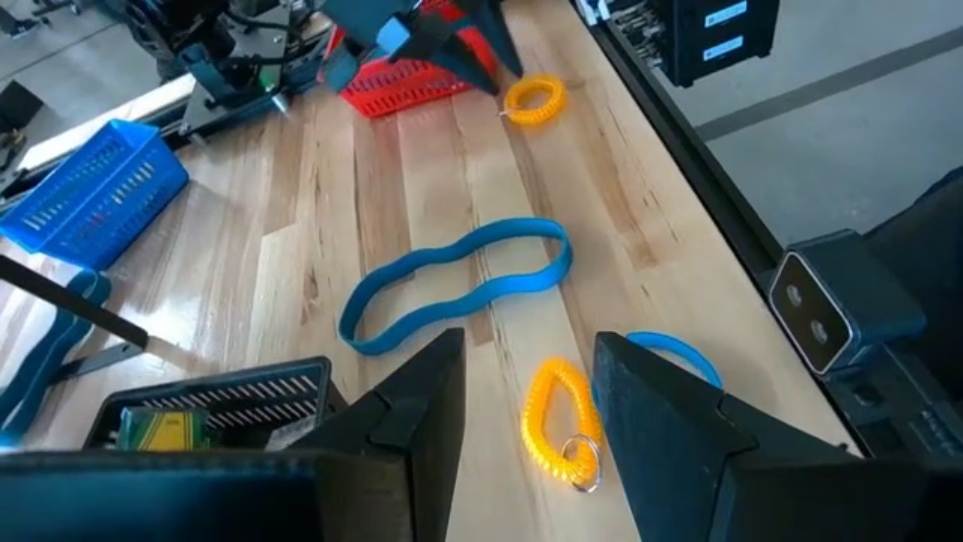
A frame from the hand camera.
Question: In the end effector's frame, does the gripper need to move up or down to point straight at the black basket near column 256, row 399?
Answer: Move the gripper down.

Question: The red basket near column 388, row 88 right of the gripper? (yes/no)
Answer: No.

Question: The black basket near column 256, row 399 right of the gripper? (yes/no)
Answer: No.

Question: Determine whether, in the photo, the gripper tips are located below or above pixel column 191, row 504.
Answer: In the photo, the gripper tips are above pixel column 191, row 504.

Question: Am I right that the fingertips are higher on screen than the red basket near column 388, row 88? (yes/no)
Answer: No.

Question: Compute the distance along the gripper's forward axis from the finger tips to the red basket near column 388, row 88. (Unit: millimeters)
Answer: 349 millimeters or so.

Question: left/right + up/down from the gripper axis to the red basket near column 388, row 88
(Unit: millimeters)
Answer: Go 93 millimeters left and 64 millimeters up.

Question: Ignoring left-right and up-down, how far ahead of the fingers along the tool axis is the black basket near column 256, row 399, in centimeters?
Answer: 13.2 centimeters along the approach axis.

